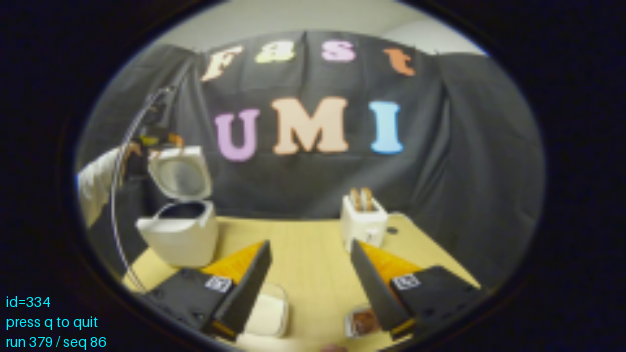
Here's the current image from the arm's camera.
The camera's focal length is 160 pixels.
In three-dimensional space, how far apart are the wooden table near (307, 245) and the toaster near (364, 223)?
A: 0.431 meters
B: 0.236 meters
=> B
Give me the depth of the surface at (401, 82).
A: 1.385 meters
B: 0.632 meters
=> B
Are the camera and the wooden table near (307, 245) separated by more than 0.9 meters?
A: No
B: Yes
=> A
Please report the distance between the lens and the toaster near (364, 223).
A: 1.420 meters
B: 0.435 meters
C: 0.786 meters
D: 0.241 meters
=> B
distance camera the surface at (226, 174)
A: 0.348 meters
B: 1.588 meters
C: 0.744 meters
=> C
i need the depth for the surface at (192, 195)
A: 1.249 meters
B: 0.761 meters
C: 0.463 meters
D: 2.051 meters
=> C
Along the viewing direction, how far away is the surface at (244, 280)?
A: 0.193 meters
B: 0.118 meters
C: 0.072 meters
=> C
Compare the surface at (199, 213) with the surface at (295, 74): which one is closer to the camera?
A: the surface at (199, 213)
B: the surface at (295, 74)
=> A
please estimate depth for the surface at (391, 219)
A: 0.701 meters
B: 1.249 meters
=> A
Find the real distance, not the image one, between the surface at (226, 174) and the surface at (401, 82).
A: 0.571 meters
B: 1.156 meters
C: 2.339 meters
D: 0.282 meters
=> B
